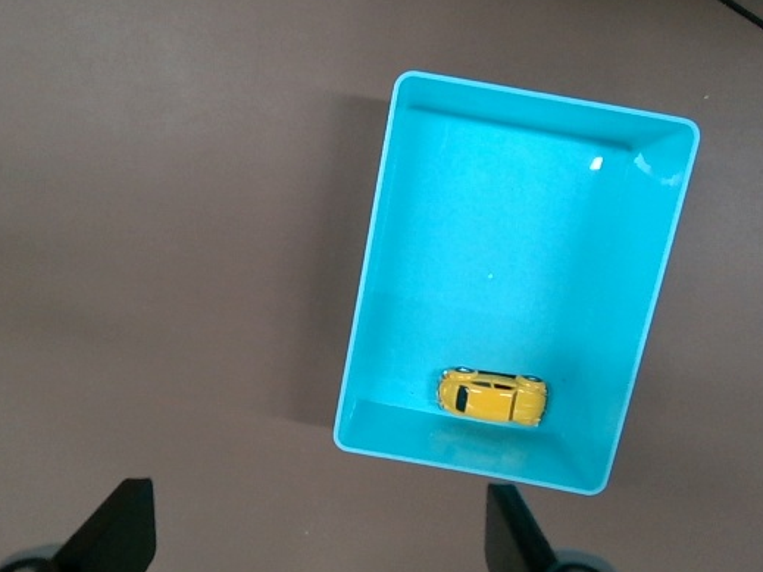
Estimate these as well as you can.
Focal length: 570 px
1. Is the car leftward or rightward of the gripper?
Right
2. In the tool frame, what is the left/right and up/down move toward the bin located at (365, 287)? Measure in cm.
Right: 1.6 cm and up: 2.7 cm
